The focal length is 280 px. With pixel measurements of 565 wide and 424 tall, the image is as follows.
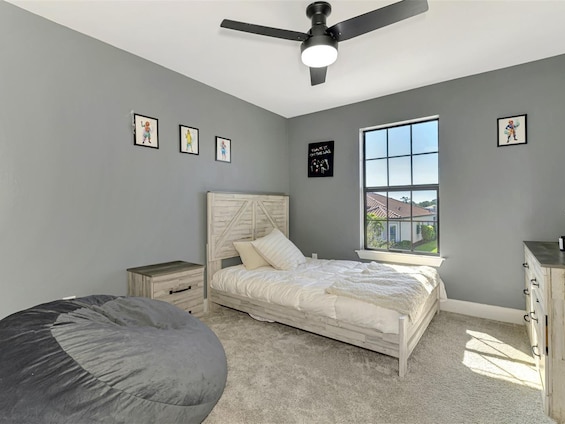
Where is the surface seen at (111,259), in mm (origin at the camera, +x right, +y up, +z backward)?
(-1561, -434, -2556)

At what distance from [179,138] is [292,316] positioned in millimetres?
2237

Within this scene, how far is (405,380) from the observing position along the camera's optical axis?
202 centimetres

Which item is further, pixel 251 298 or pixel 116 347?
pixel 251 298

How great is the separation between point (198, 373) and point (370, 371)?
1453mm

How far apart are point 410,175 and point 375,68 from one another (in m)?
1.43

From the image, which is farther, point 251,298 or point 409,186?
point 409,186

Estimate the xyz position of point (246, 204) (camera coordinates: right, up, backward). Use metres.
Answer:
(-0.49, 0.10, -3.82)

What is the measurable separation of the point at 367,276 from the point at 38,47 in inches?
131

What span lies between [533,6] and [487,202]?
5.91ft

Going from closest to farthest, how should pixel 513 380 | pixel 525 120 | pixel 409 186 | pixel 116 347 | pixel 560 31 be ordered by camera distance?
pixel 116 347
pixel 513 380
pixel 560 31
pixel 525 120
pixel 409 186

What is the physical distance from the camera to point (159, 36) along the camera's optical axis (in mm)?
2438

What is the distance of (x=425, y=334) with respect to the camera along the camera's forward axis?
2735 millimetres

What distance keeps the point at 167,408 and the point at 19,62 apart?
2574 mm

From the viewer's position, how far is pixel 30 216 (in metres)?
2.10

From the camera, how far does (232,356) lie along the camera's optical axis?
2324mm

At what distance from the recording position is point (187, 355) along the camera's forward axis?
4.18 feet

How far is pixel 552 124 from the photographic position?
2.82m

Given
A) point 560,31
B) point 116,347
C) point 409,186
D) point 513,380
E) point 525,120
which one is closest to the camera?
point 116,347

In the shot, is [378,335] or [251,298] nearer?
[378,335]

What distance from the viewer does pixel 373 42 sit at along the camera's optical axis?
98.8 inches

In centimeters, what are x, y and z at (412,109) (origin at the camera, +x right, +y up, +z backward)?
(164, 129, -356)

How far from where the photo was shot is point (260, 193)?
4177 mm
